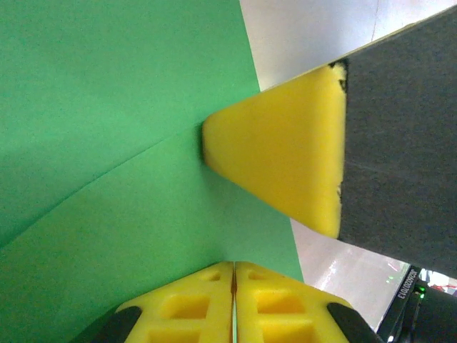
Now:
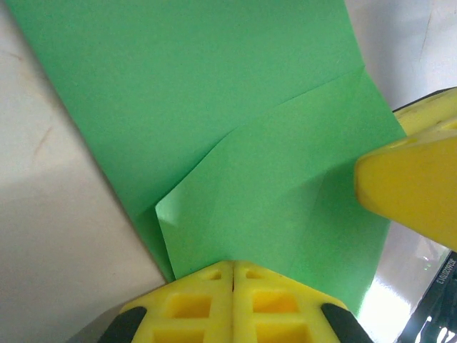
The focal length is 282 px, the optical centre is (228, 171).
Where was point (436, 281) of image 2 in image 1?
[398, 296]
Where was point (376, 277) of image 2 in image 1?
hidden
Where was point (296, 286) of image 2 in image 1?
on the gripper
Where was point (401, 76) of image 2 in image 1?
hidden
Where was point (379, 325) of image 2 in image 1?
out of view
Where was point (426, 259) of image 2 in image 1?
[386, 276]
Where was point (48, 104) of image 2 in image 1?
out of view
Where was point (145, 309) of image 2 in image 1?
on the gripper
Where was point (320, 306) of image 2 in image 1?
on the gripper
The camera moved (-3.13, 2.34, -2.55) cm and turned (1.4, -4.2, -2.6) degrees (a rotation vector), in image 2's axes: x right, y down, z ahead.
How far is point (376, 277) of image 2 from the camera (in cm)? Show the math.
Match in image 1: hidden, so can't triangulate
Depth ≈ 18.2 cm
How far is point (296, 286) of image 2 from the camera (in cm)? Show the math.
Match in image 1: it moves with the camera, so can't triangulate
Depth ≈ 7.2 cm
